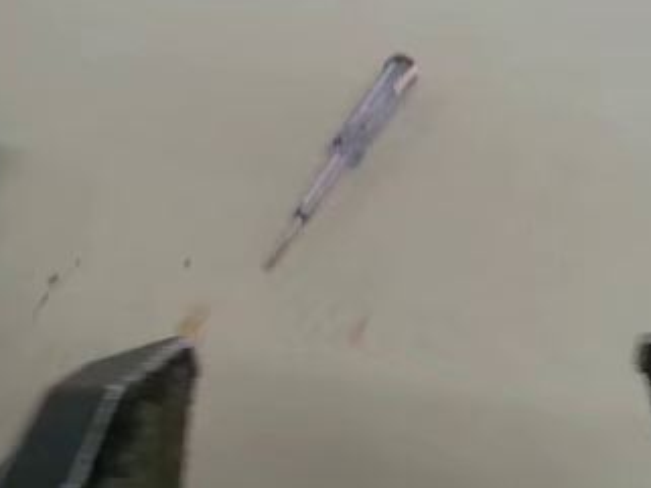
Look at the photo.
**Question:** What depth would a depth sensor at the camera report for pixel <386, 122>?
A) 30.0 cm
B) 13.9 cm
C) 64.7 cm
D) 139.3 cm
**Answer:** A) 30.0 cm

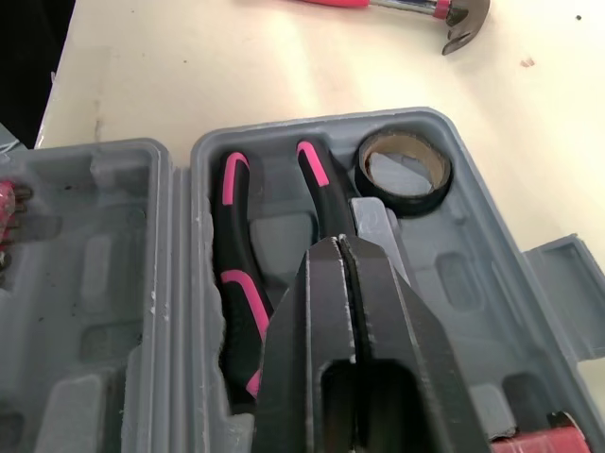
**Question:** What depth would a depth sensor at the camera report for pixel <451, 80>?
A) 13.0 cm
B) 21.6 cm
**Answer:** B) 21.6 cm

